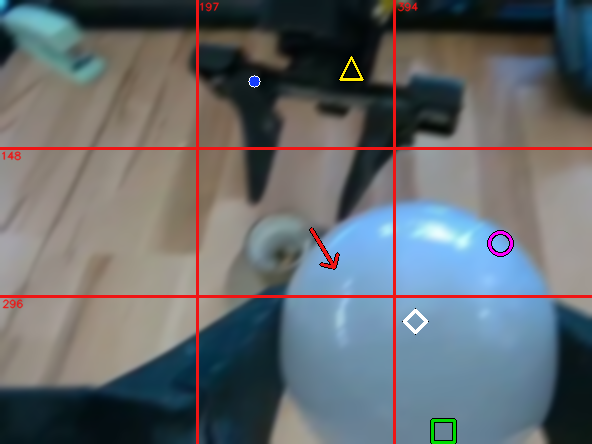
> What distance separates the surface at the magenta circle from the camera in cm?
8.7
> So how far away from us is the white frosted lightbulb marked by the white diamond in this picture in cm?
7.9
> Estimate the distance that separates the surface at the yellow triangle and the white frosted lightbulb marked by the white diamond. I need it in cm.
23.9
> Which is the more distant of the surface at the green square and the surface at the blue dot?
surface at the blue dot
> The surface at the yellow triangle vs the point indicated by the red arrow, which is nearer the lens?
point indicated by the red arrow
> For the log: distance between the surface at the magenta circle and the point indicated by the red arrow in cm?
3.4
